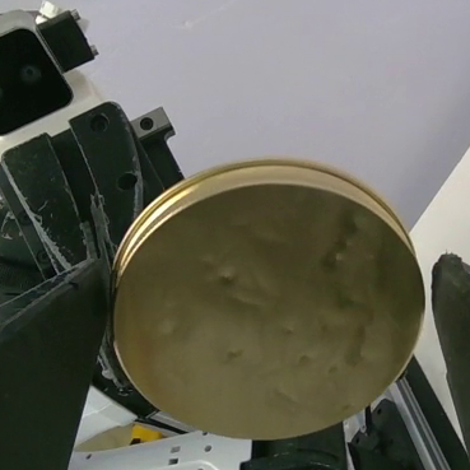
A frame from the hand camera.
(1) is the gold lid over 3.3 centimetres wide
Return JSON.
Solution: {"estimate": true}
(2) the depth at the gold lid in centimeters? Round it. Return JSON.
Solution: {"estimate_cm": 13}
